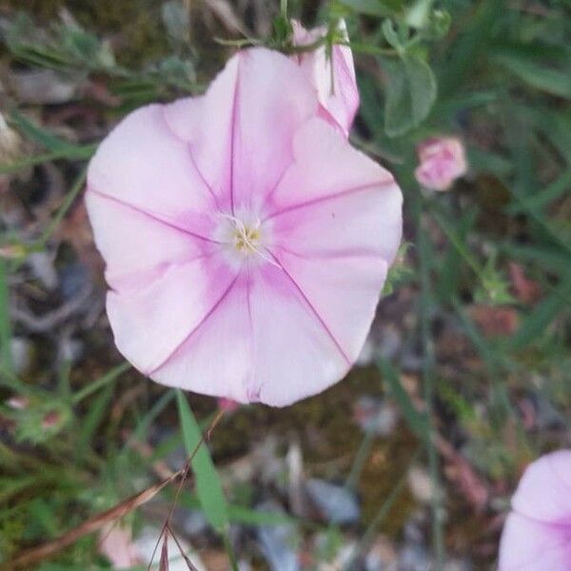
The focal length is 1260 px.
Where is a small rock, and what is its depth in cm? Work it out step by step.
Pixel: (333, 502)
Edge pixels: (306, 482), (358, 520)
Size in pixels = √((358 − 306)² + (520 − 482)²) = 64 px
Physical size ≈ 1.1 cm
Distance = focal length × physical size ÷ size in pixels = 1260 × 1.1 ÷ 64 = 21.7 cm
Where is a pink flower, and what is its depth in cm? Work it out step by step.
Pixel: (241, 236)
Edge pixels: (226, 65), (264, 402)
Size in pixels = √((264 − 226)² + (402 − 65)²) = 339 px
Physical size ≈ 3.7 cm
Distance = focal length × physical size ÷ size in pixels = 1260 × 3.7 ÷ 339 = 13.8 cm
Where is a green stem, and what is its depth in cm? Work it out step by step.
Pixel: (428, 382)
Edge pixels: (420, 199), (437, 570)
Size in pixels = √((437 − 420)² + (570 − 199)²) = 371 px
Physical size ≈ 5.5 cm
Distance = focal length × physical size ÷ size in pixels = 1260 × 5.5 ÷ 371 = 18.7 cm
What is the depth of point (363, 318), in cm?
13.5
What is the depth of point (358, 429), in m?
0.213
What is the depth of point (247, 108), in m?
0.133
